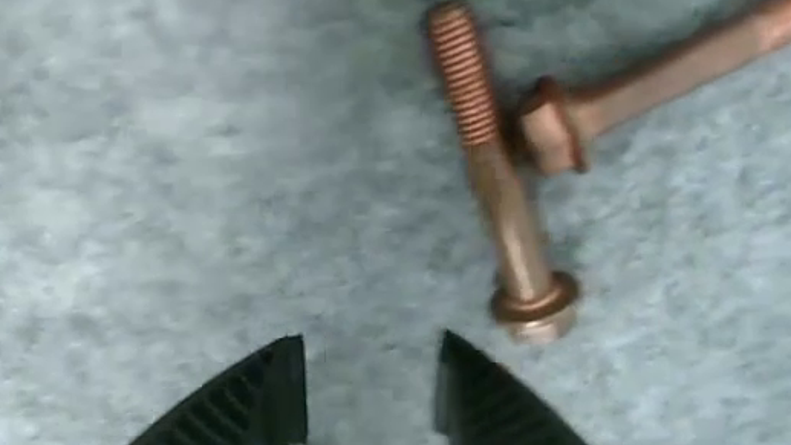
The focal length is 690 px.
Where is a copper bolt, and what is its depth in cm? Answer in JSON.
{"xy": [534, 302], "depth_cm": 15.0}
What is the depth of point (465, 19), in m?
0.130
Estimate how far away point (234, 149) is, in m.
0.148
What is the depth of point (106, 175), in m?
0.151
